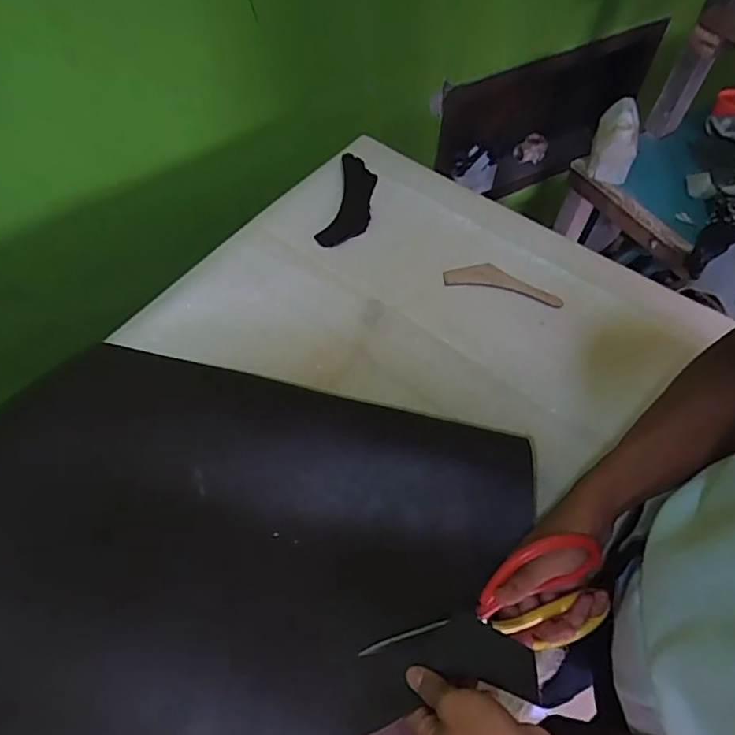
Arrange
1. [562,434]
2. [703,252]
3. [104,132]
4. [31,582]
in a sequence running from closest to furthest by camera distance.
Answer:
[31,582]
[562,434]
[703,252]
[104,132]

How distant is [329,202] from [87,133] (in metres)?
0.51

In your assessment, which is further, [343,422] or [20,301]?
[20,301]

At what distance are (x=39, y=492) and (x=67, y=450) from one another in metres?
0.05

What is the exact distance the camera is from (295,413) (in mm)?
587

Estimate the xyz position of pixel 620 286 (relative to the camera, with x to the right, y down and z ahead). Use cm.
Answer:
(32.8, -10.5, 71.4)

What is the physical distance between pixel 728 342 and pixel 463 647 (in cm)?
32.5

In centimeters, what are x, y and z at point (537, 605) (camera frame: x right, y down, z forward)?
(14.6, 20.4, 47.6)

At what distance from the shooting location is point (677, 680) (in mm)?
344

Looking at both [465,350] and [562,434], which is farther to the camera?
[465,350]

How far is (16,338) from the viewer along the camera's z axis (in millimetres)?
1139

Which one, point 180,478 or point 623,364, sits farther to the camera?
point 623,364

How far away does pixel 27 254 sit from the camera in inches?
40.38

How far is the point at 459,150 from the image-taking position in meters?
1.39

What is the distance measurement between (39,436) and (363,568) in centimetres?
34.4

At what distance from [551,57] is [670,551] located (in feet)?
4.14

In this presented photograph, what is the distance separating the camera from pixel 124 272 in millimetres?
1174

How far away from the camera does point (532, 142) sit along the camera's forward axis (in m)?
1.54

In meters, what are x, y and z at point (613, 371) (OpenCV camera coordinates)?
(0.288, 0.004, 0.646)

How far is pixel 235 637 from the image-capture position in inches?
19.14

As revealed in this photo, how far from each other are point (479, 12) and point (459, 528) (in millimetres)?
1047

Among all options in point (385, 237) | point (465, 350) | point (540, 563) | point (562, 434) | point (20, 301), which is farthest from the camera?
point (20, 301)

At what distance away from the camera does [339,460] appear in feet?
1.83
